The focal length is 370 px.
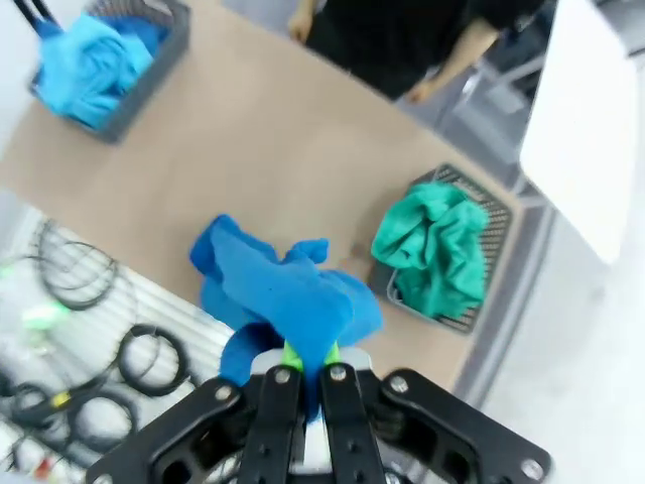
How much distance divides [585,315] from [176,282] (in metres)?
1.840

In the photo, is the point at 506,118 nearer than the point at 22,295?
No

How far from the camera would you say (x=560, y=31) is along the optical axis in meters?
1.007

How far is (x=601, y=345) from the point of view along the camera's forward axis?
1.334 meters

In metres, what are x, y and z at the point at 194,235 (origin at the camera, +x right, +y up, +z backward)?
(-0.250, 0.030, -0.687)

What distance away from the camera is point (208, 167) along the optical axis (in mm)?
694

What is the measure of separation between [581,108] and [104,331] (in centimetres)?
163.0

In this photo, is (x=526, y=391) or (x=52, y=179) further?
(x=526, y=391)

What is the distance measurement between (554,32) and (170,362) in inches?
65.17

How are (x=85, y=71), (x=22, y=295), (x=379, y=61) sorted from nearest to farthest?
1. (x=85, y=71)
2. (x=22, y=295)
3. (x=379, y=61)

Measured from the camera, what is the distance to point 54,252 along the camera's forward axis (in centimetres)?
72.2

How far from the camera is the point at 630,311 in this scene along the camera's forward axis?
4.098 feet

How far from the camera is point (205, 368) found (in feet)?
2.694

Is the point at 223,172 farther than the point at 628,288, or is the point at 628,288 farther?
the point at 628,288

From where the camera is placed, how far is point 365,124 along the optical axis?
77.8 centimetres

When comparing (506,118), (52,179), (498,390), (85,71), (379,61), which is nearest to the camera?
(85,71)

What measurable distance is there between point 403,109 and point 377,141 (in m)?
1.181

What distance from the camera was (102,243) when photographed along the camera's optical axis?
2.091 ft

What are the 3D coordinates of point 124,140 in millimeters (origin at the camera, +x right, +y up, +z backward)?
(-403, 225, -649)

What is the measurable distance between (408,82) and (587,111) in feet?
2.425

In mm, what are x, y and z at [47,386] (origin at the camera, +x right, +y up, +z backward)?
(-705, -349, -704)

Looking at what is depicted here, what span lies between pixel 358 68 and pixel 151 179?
23.91 inches

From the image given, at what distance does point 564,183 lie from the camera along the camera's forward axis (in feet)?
3.143
